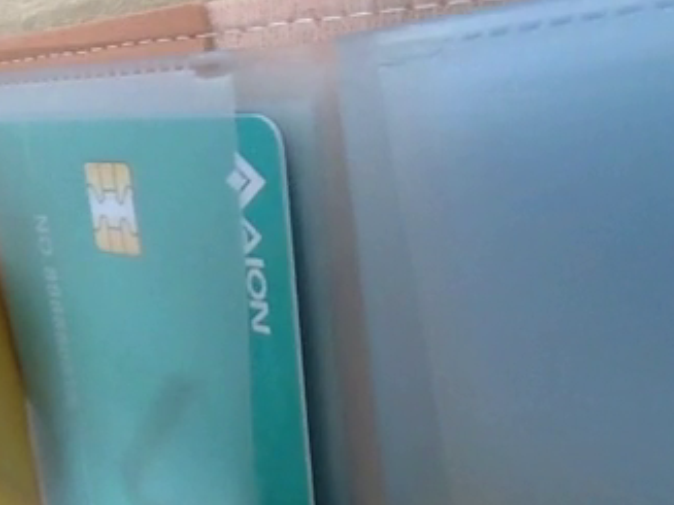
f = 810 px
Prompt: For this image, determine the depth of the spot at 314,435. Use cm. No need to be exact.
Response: 9 centimetres.

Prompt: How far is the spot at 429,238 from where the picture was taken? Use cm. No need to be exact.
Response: 7 centimetres.

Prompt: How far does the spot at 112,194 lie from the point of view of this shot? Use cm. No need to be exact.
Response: 10 centimetres.

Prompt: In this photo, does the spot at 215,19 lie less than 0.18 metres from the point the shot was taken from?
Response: Yes.

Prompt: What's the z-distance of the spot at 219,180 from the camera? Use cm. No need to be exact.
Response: 9 centimetres.

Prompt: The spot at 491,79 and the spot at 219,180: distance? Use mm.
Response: 32 millimetres.

